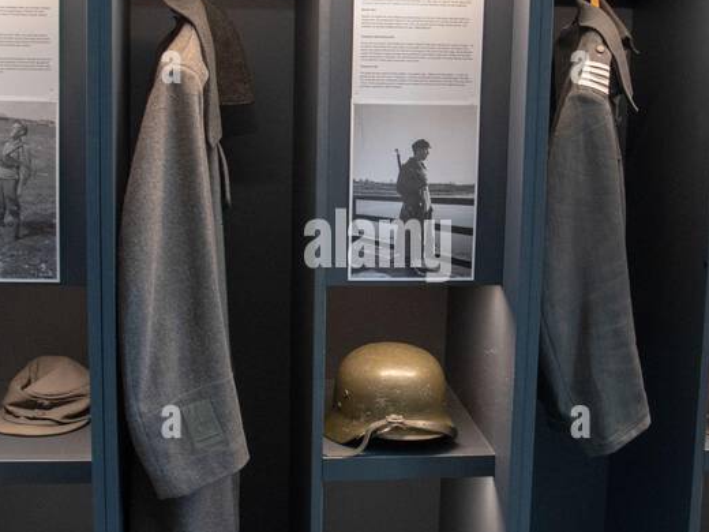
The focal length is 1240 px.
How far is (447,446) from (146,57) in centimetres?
135

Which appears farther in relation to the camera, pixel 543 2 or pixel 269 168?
pixel 269 168

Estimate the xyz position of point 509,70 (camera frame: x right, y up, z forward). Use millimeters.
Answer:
(365, 460, 2936)

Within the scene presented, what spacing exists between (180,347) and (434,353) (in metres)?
1.02

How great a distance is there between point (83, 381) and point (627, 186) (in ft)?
5.19

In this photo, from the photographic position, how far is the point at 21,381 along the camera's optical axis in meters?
3.20

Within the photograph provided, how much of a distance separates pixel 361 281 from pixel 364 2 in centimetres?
64

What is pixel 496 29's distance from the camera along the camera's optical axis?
2918 mm

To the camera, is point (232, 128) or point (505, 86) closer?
point (505, 86)

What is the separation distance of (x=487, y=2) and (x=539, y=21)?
16cm

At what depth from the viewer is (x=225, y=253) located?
3.51 meters

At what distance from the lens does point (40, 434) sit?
10.1 ft

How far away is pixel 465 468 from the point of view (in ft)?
9.92

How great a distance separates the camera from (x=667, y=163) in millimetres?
3245

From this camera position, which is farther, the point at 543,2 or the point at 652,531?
the point at 652,531

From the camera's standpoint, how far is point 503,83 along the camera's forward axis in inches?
116

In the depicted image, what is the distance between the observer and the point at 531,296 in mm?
2898

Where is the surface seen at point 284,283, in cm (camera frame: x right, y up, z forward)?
(-20, -5, 359)

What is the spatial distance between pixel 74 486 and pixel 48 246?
108 centimetres

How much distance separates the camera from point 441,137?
9.60ft

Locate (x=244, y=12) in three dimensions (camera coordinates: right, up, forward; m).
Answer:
(-0.30, 0.69, 3.45)
